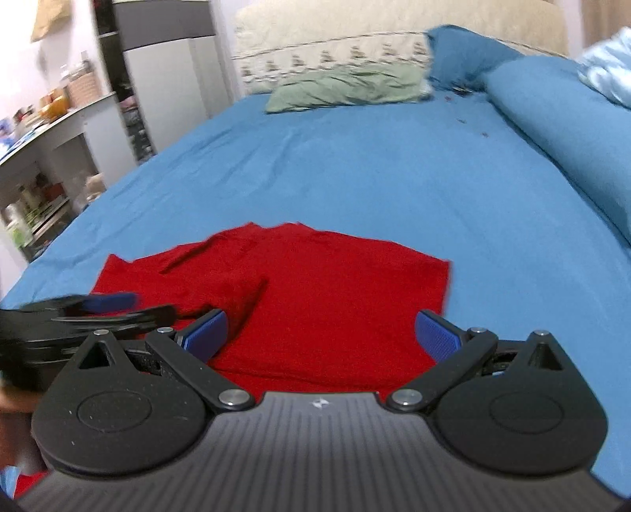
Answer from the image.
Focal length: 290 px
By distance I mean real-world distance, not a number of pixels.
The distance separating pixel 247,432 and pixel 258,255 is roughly 327 millimetres.
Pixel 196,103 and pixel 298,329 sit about 1518 millimetres from each other.
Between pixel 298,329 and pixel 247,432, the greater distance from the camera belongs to pixel 298,329.
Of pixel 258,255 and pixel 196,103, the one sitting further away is pixel 196,103.
